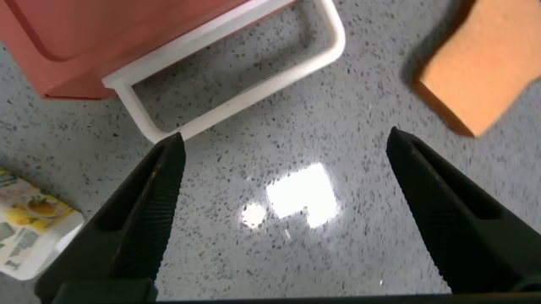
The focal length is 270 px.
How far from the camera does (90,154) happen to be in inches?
8.40

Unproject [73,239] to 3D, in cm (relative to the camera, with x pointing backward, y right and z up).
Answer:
(-7.4, -5.3, -2.4)

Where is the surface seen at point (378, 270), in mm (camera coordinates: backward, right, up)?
(-262, 109, -116)

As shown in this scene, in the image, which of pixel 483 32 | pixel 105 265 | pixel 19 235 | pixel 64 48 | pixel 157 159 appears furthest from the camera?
pixel 483 32

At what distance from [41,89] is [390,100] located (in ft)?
0.80

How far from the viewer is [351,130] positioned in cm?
23.7

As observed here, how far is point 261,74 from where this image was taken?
8.69 inches

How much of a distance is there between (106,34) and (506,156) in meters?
0.34

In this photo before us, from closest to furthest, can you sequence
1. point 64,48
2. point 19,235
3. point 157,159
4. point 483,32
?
point 157,159, point 64,48, point 19,235, point 483,32

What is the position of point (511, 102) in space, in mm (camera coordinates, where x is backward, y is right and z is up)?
(-230, 210, 41)

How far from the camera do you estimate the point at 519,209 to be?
0.892ft

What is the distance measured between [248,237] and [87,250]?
18.0 centimetres

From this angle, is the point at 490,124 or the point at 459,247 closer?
the point at 459,247

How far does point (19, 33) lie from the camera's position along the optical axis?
128 millimetres

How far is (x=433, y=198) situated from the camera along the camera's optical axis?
9.1 centimetres

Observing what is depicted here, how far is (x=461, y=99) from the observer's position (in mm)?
223

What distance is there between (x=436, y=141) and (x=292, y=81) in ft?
0.52

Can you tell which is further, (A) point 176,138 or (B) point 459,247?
(A) point 176,138

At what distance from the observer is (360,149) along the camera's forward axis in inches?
9.48

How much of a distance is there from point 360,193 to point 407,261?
0.09 m

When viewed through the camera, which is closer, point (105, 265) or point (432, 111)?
point (105, 265)

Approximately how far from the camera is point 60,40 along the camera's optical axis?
0.436 ft

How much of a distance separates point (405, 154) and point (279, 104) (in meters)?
0.13
